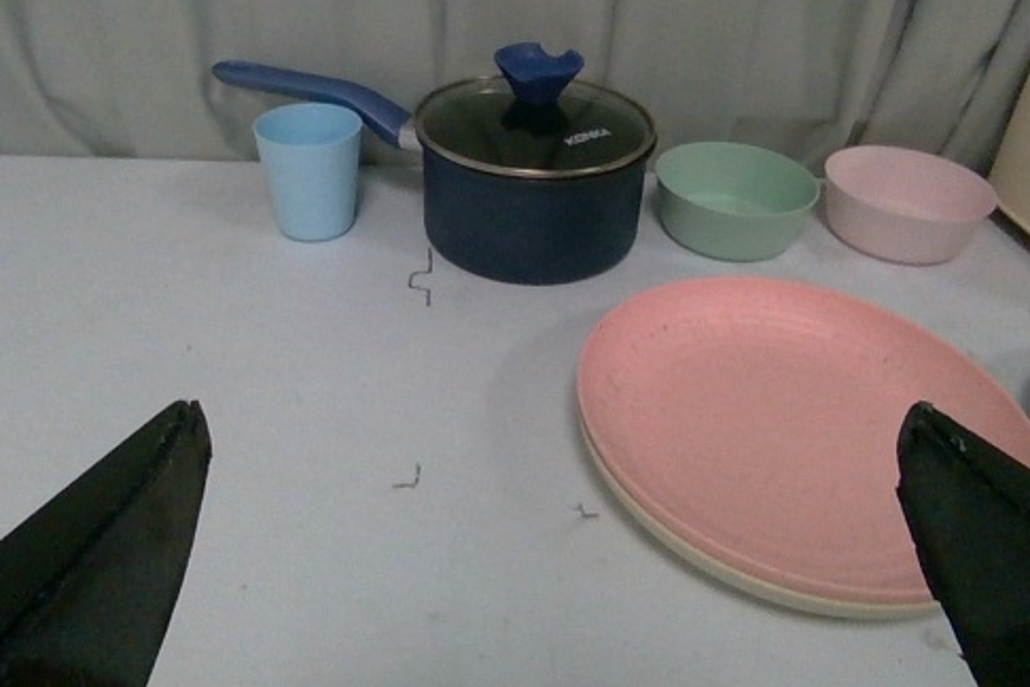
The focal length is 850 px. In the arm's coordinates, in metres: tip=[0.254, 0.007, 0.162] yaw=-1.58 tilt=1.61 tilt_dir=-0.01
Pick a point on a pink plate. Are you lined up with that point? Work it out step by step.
Pink plate: pixel (804, 420)
Going straight down, the gripper lands: below the picture
Gap right in the picture ≈ 0.186 m
Gap up in the picture ≈ 0.276 m
Picture right, in the arm's axes = (cos(yaw), sin(yaw)) = (cos(-1.58), sin(-1.58)) = (-0.009, -1.000)
Picture up, in the arm's axes = (-sin(yaw), cos(yaw)) = (1.000, -0.009)
Move = gap right × picture right + gap up × picture up = 0.186 × (-0.009, -1.000) + 0.276 × (1.000, -0.009) = (0.274, -0.188) m
Target = tip + move = (0.254, 0.007) + (0.274, -0.188) = (0.528, -0.181) m
Length of the move = √(0.274² + (-0.188)²) = 0.332 m
Lined up (within 0.02 m)? 0.332 ≥ 0.02, so no
